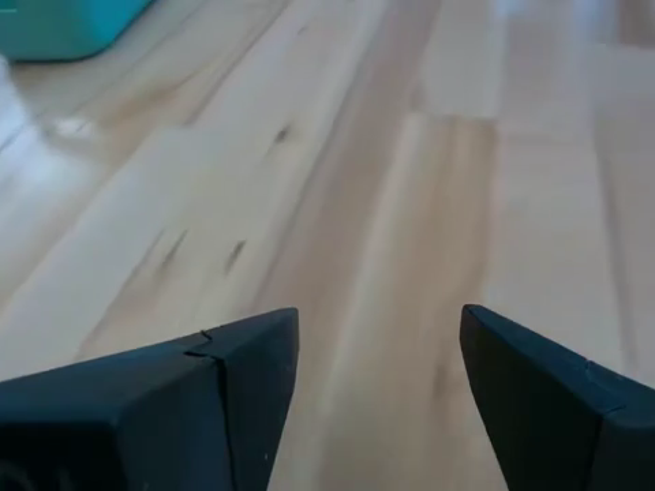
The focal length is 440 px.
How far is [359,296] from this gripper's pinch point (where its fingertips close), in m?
0.047

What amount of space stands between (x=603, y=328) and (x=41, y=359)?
0.619 ft

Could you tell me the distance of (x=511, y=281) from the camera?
0.153 m

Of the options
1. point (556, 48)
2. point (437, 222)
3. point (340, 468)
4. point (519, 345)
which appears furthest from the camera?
point (556, 48)

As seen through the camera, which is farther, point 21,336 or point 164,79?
point 164,79

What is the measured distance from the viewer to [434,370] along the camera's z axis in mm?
135

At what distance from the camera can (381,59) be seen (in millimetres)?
264

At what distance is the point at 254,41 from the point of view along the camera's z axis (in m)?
0.296

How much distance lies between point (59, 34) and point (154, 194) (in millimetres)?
173

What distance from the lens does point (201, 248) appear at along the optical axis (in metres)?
0.180

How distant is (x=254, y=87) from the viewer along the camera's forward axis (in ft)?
0.847

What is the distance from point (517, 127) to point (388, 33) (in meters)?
0.123

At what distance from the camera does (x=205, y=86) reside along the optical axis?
0.265m

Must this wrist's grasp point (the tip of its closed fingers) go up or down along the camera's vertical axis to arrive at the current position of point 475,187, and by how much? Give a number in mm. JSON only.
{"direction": "up", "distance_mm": 45}

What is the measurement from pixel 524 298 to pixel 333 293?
0.215 ft

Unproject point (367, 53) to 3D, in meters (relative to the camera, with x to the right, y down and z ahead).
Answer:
(0.025, -0.117, 0.269)

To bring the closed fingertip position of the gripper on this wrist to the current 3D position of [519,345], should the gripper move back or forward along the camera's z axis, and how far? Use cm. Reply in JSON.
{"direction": "back", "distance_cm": 3.0}

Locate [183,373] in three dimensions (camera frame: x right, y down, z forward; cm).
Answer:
(-1.7, 1.5, 5.3)

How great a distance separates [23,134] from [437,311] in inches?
9.76

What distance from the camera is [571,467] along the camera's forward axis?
6.2cm

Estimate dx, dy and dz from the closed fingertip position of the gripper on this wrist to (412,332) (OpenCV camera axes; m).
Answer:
(0.016, 0.008, 0.036)

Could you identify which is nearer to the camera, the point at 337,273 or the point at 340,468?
the point at 340,468

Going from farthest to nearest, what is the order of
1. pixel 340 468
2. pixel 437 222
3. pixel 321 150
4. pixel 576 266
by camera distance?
1. pixel 321 150
2. pixel 437 222
3. pixel 576 266
4. pixel 340 468

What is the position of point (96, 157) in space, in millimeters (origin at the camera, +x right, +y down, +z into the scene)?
(-119, -45, 230)

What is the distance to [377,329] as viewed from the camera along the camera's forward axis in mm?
147

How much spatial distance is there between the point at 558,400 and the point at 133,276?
0.156 meters

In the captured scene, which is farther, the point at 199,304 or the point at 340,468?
the point at 199,304
